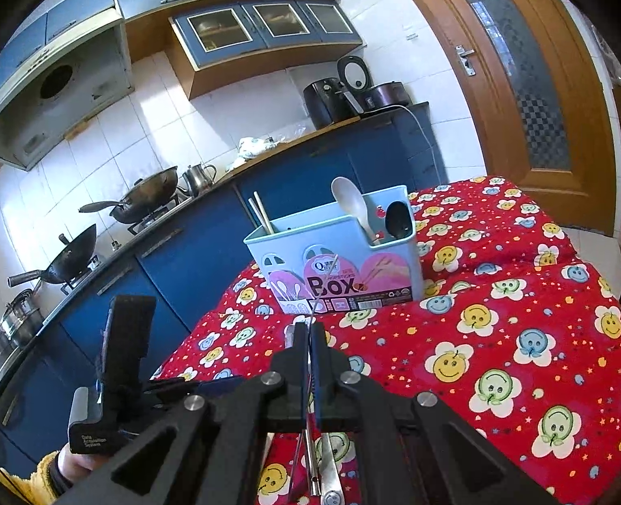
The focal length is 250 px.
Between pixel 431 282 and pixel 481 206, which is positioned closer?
pixel 431 282

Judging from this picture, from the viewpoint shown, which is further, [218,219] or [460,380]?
[218,219]

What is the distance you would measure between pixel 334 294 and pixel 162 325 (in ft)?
2.155

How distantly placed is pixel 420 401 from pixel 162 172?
94.7cm

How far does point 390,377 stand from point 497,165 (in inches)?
56.13

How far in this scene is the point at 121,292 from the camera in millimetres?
584

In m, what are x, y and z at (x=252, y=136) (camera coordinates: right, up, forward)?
(-0.311, 0.637, 1.233)

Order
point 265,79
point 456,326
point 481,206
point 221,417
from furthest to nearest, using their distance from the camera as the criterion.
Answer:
point 265,79 → point 481,206 → point 456,326 → point 221,417

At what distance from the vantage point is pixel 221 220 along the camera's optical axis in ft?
2.405

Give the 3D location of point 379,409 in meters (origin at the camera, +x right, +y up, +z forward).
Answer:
(0.020, -0.046, 0.060)

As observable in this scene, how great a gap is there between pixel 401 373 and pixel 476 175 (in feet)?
4.950

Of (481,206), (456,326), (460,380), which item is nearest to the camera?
(460,380)

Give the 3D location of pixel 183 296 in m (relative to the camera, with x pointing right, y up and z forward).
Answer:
(-0.396, -0.133, 0.694)

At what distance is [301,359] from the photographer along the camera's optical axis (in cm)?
9.3

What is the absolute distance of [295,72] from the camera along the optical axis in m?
1.283

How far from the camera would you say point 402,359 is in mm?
183

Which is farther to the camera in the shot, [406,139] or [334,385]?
[406,139]

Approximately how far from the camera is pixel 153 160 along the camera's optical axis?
988 millimetres

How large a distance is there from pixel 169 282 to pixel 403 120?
1.285m

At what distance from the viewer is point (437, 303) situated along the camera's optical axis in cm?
21.7

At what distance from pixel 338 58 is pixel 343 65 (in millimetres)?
280

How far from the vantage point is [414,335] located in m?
0.198

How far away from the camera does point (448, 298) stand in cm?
21.3
